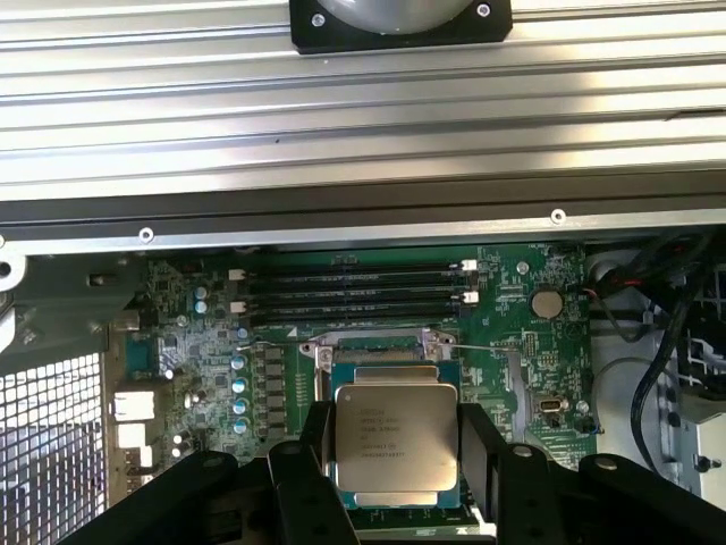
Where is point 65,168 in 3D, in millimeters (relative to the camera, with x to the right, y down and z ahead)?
(-216, -79, 321)

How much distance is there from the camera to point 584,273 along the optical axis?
0.303 metres

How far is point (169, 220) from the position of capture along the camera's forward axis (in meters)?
0.149

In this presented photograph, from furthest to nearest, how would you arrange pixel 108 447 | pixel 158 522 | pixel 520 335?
1. pixel 520 335
2. pixel 108 447
3. pixel 158 522

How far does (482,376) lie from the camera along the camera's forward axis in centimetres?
30.0

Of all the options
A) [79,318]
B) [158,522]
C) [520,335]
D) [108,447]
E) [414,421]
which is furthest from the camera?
[520,335]

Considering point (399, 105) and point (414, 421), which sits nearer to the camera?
point (414, 421)

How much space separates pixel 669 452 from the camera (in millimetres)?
309

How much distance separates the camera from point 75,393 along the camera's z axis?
0.781 feet

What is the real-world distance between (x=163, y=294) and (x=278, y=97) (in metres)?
0.165

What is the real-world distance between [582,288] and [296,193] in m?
0.226

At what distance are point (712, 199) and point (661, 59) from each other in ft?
0.818

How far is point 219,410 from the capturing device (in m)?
0.299

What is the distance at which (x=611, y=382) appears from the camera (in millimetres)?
313

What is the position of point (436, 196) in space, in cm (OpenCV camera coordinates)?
(2.4, -2.7, 14.8)

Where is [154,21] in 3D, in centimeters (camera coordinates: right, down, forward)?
(-15.5, -19.2, 33.0)

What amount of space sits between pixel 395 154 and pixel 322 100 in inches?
2.65

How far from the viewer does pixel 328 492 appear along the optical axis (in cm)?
8.4

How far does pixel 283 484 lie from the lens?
0.287ft

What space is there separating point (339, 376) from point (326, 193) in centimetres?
6.1

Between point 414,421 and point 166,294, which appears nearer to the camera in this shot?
point 414,421

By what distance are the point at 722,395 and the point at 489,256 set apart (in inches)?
5.79

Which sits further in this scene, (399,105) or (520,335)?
(399,105)
